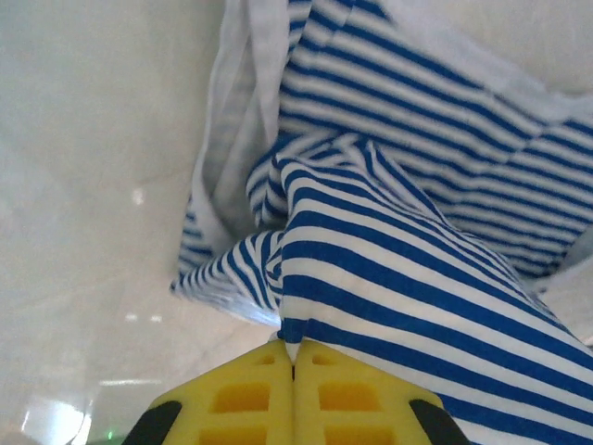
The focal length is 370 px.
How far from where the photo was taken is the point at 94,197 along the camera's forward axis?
0.164 meters

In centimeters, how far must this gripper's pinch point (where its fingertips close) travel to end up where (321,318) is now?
1.6

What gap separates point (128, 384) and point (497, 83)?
28.8 centimetres

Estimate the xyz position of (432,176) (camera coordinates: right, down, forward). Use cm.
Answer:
(7.3, -2.4, 18.8)

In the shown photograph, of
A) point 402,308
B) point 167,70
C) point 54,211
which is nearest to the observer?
point 402,308

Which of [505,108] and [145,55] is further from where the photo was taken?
[505,108]

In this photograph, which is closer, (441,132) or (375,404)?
(375,404)

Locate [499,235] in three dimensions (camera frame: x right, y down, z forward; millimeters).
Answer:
(130, 8, 225)

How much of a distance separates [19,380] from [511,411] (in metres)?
0.275

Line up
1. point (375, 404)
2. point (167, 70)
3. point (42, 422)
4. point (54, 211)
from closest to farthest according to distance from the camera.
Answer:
point (375, 404) < point (167, 70) < point (54, 211) < point (42, 422)

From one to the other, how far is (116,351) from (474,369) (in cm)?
21.0

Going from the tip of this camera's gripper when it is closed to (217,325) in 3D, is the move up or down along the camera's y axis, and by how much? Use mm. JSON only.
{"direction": "down", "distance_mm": 30}

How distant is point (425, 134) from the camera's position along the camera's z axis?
0.570ft

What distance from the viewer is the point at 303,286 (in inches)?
4.14

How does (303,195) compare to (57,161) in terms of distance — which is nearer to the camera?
(303,195)

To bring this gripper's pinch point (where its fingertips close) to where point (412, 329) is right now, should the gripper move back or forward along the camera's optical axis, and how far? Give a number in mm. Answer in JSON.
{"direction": "forward", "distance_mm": 20}

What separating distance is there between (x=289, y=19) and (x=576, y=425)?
0.560 feet

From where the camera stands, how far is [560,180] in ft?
0.675

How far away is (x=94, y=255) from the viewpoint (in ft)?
0.601

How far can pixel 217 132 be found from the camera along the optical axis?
6.11 inches

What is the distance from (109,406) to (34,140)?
0.697 feet

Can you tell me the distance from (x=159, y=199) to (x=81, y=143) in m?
0.040

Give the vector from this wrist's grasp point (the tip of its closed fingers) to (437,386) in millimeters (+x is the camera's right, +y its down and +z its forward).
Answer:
(44, 15, 18)

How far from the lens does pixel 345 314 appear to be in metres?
0.107

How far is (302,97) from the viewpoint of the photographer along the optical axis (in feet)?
0.501

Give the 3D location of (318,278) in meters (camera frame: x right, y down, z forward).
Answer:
(0.008, 0.016, 0.107)

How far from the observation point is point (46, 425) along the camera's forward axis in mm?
269
